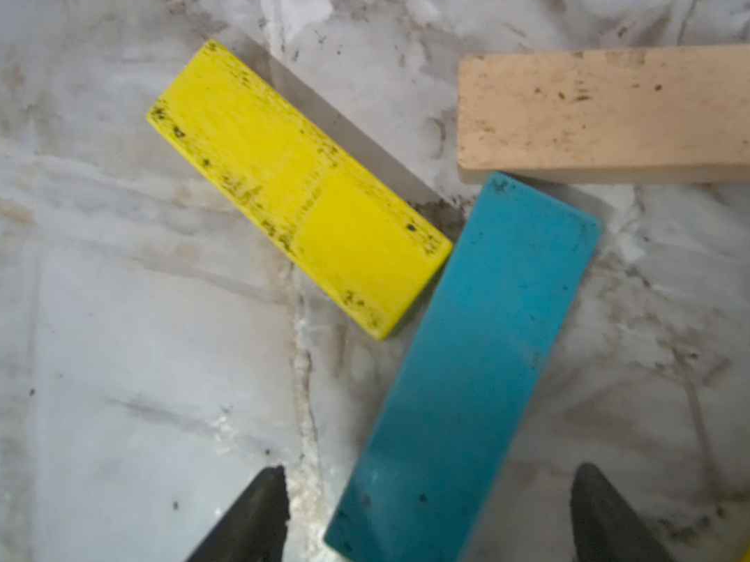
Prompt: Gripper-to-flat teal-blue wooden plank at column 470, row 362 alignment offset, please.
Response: 0.9 centimetres to the right and 1.3 centimetres up in the tool frame.

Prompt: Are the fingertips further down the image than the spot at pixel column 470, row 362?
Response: Yes.

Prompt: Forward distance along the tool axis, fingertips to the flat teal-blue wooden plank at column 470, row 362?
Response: Roughly 2.2 centimetres.

